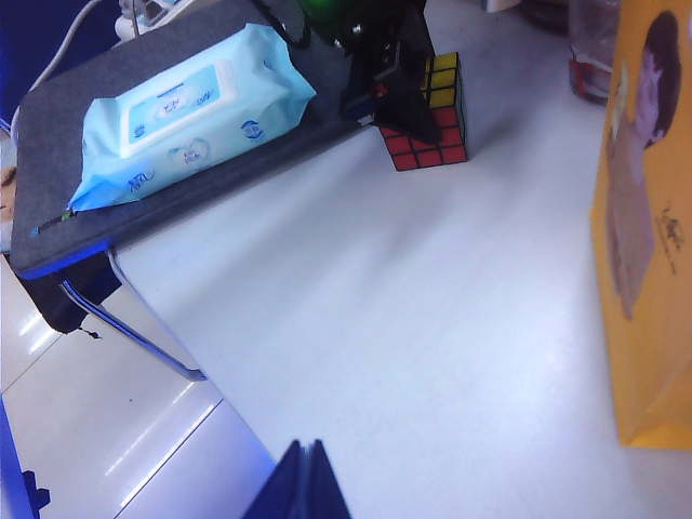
Q1. Quick one: the surface at (266, 399) or the surface at (208, 125), which is farther out from the camera?
A1. surface at (208, 125)

Q2. Quick one: the surface at (137, 74) or the surface at (157, 431), which is farther out from the camera?
A2. surface at (157, 431)

Q3. Quick one: the surface at (200, 423) or the surface at (562, 296), which is farther out from the camera?
A3. surface at (200, 423)

